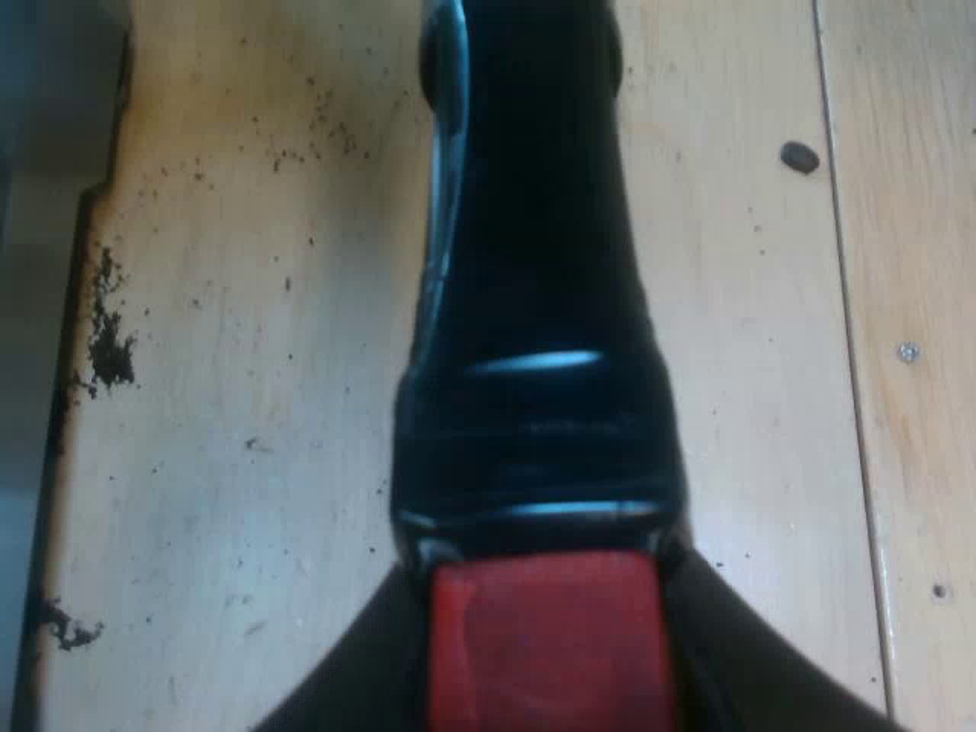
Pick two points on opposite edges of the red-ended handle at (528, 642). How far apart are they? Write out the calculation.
Actual span: about 2.3 cm
Edge pixels: (430, 642), (667, 642)
Span in the image = 667 - 430 = 237 px
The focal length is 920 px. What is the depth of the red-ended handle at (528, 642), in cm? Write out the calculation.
Depth = focal length * actual span / span in the image = 920 * 2.3 / 237 = 8.9 cm
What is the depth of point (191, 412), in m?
0.28
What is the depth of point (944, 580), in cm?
26.4
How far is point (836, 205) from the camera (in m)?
0.30
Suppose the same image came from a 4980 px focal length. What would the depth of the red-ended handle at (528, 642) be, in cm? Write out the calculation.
Depth = focal length * actual span / span in the image = 4980 * 2.3 / 237 = 48.3 cm
